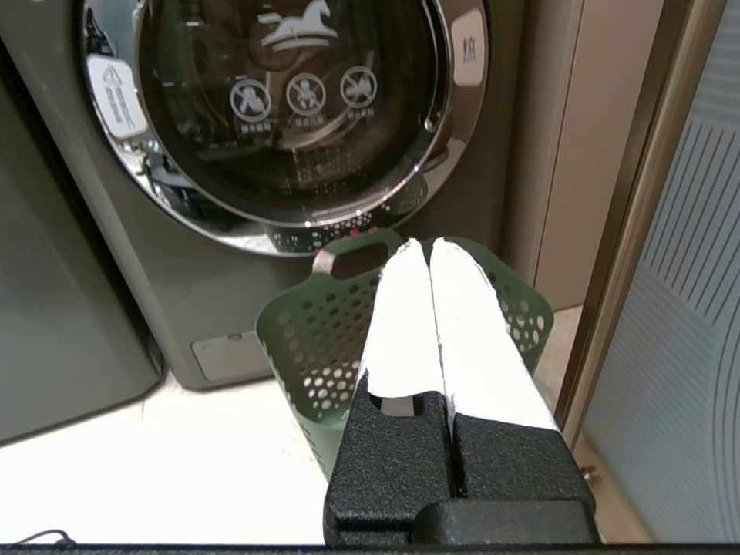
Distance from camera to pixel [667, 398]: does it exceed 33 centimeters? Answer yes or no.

yes

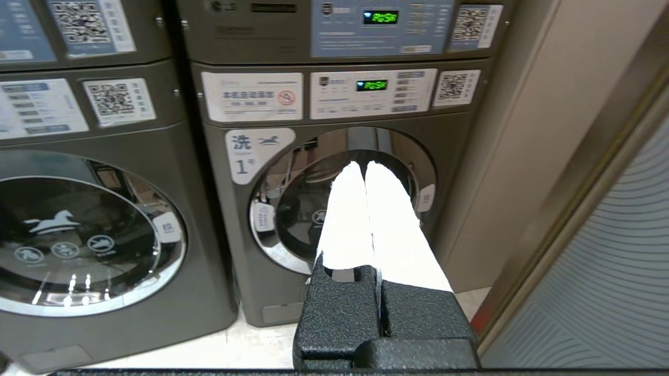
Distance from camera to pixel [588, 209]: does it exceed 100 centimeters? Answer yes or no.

no

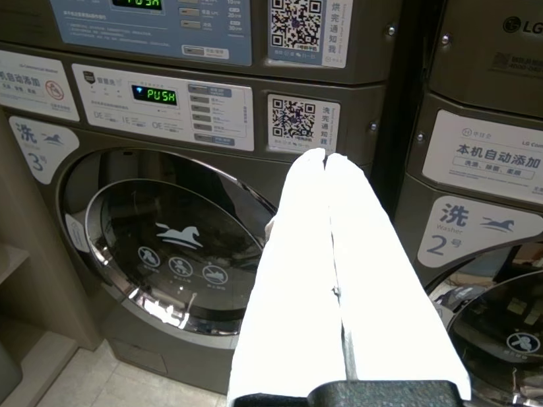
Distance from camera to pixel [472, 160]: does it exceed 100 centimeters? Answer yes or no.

no

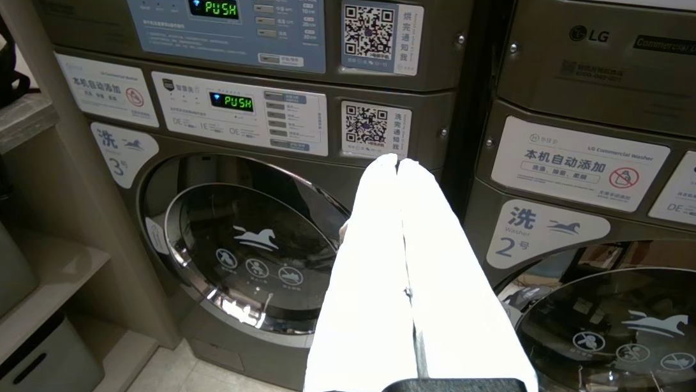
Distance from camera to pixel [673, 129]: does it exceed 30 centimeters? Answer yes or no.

yes

